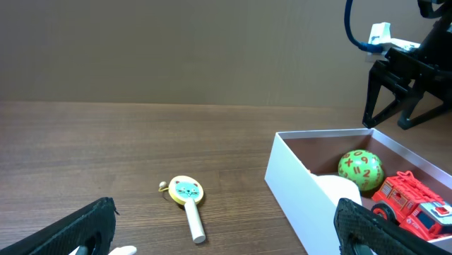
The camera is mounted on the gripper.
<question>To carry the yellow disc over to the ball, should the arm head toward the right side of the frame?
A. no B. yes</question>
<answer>B. yes</answer>
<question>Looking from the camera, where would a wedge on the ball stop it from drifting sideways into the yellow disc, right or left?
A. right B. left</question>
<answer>B. left</answer>
